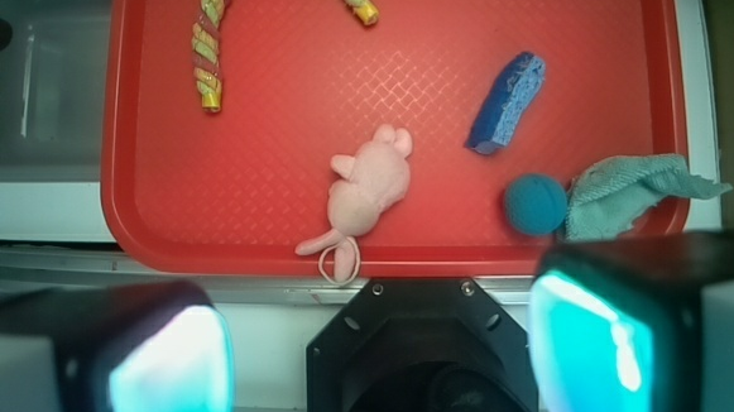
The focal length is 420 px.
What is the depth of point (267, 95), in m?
0.295
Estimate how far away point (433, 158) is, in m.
0.294
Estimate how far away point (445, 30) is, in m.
0.303
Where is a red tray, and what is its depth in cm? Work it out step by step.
Location: (190, 230)
Edges: (109, 68), (679, 68)
Span in the image = 679 - 109 = 570 px
Actual span ≈ 40.9 cm
Depth = focal length · actual span / span in the image = 420 · 40.9 / 570 = 30.1 cm
